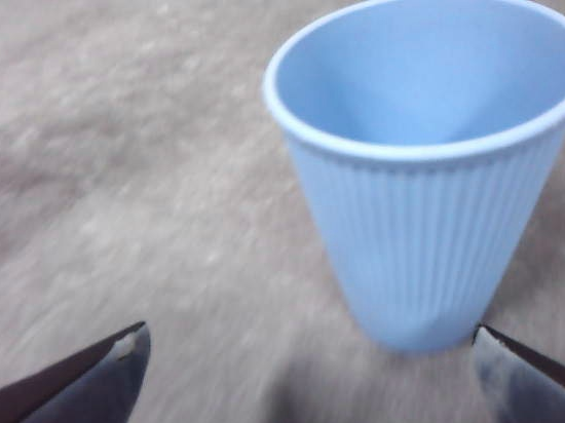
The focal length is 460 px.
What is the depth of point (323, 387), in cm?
17.9
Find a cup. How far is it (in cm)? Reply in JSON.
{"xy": [428, 175], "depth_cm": 10.2}
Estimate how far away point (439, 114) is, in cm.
16.4
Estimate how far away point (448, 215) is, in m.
0.11
